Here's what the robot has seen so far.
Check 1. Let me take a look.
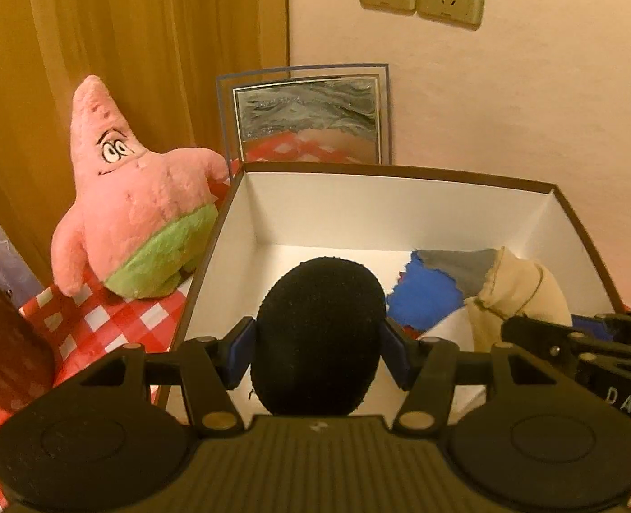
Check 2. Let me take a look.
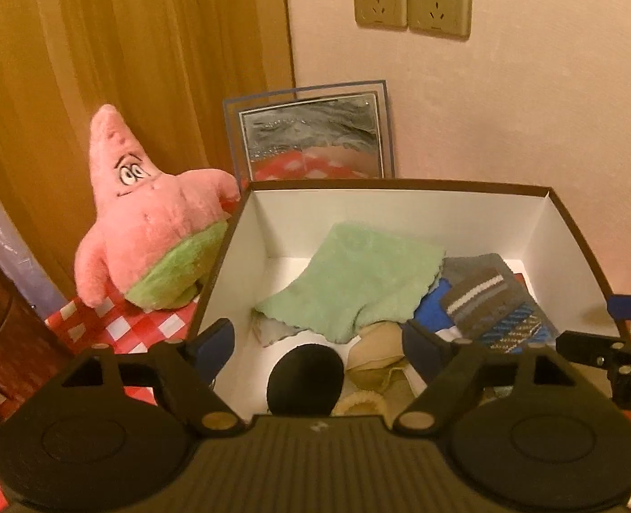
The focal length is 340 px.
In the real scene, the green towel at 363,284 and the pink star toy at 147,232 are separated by 22.7cm, point to point.
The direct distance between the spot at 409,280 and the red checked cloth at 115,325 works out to 35.3cm.
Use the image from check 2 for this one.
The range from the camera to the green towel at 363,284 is 33.7cm.
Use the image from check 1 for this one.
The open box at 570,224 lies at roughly 27.1cm from the camera.
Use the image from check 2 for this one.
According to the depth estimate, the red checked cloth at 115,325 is 36.7cm from the camera.
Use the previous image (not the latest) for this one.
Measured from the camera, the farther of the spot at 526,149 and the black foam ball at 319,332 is the spot at 526,149.
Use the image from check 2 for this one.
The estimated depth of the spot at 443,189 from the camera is 32.7cm.
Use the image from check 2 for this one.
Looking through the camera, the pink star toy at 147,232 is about 31.1cm away.
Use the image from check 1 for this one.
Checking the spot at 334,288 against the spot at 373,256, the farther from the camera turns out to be the spot at 373,256.
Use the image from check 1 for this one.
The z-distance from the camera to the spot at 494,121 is 35.0cm.
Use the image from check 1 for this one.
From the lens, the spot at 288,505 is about 4.1cm away.
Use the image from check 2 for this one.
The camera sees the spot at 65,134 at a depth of 30.6cm.
